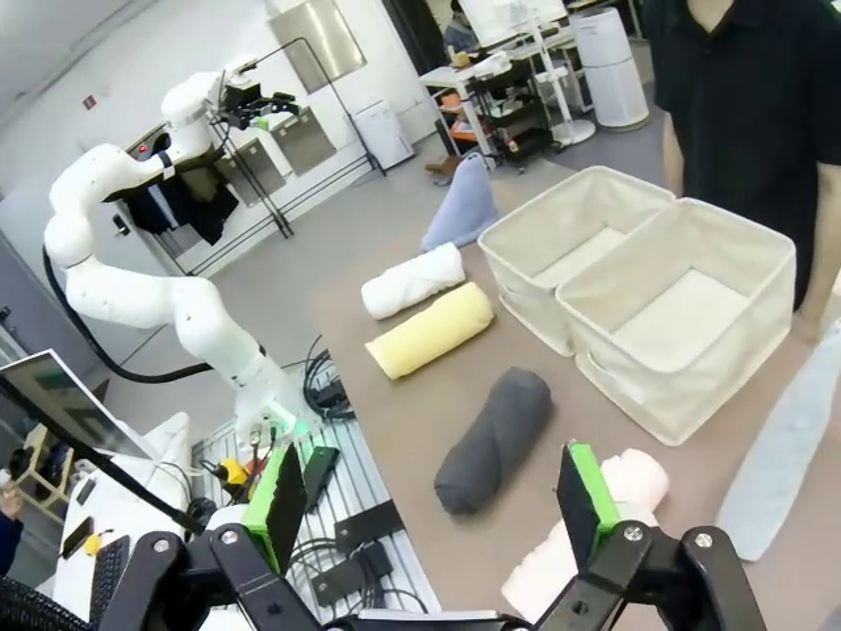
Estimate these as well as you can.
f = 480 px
(1) To get the white towel seen at (427, 275) onto the dark grey roll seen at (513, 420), is the required image direction down or up?
A: down
B: up
Solution: A
(2) Vertical direction only, in the image: which way is the dark grey roll from the yellow towel seen at (460, 314), up or down?
A: down
B: up
Solution: A
(3) Is the white towel seen at (427, 275) too wide to fit between gripper fingers that open to 1.9 inches?
A: Yes
B: No
Solution: A
(4) Check this for me: is the yellow towel seen at (460, 314) narrower than 1.6 inches?
A: No
B: Yes
Solution: A
(5) In the image, does the lavender-blue triangular towel seen at (468, 210) appear up or down from the yellow towel seen at (460, 314)?
A: up
B: down
Solution: A
